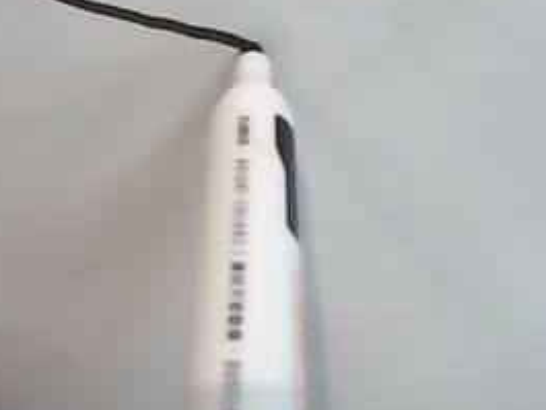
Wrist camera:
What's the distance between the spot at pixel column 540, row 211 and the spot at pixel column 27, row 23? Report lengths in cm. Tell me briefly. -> I get 11.1cm.
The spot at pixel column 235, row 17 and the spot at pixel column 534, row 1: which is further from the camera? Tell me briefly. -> It's the spot at pixel column 235, row 17.
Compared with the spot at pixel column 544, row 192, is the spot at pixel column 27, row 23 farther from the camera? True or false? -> True
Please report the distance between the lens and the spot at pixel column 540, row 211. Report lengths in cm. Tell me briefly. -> It's roughly 17.1cm from the lens.
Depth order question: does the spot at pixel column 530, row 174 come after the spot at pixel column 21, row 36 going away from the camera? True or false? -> False
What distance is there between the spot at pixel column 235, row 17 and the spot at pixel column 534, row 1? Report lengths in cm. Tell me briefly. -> I'd say 5.6cm.
